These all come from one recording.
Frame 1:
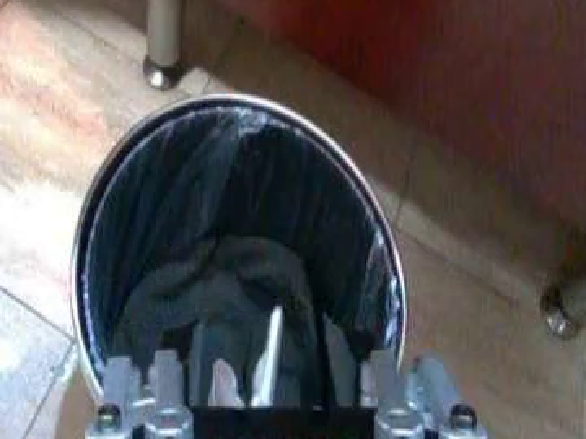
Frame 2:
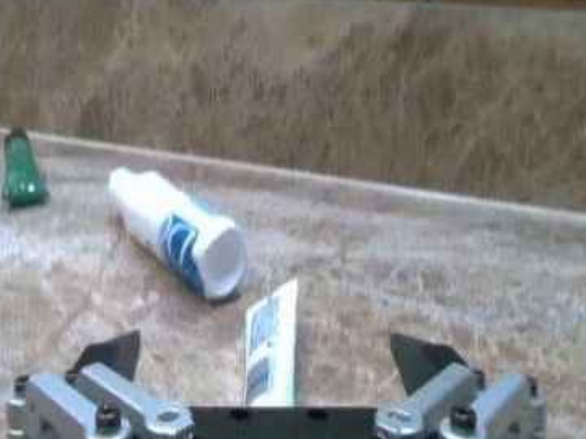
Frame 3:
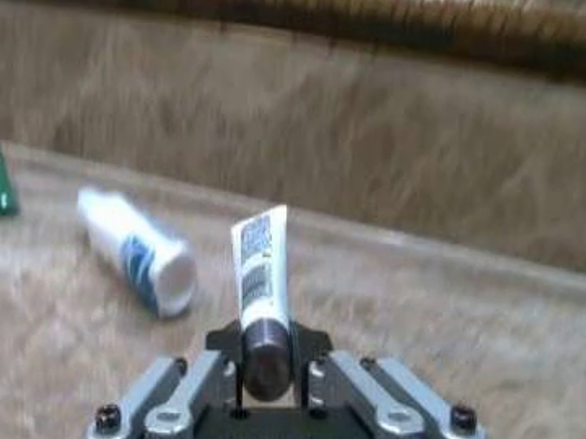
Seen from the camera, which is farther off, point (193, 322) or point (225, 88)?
Point (225, 88).

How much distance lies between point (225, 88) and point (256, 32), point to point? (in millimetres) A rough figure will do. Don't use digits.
Fifty-three millimetres.

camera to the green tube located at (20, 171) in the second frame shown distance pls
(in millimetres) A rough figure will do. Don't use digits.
Four hundred thirty millimetres.

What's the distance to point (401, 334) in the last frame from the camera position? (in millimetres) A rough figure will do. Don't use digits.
Three hundred eighty-five millimetres.

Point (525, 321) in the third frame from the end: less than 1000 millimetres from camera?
Yes.

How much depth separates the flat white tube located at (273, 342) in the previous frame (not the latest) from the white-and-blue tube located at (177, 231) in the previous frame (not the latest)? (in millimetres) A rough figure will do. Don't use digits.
Fifty-eight millimetres.

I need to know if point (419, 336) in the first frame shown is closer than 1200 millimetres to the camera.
Yes.

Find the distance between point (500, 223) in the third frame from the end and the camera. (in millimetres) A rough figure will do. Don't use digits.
Seven hundred ninety-seven millimetres.

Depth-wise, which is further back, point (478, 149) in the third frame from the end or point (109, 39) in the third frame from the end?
Point (109, 39) in the third frame from the end.

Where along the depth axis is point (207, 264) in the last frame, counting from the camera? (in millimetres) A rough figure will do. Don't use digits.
Four hundred twenty-nine millimetres.

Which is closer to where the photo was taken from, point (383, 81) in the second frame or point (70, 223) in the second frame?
Point (70, 223) in the second frame.

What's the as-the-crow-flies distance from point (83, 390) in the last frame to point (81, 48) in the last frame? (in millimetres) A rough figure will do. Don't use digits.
Three hundred forty-four millimetres.

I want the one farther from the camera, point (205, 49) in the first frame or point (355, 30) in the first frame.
Point (205, 49) in the first frame.

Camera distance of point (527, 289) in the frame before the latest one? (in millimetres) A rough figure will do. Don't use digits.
Three hundred fifty-seven millimetres.

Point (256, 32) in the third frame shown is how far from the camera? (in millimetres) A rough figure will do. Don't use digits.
Five hundred three millimetres.

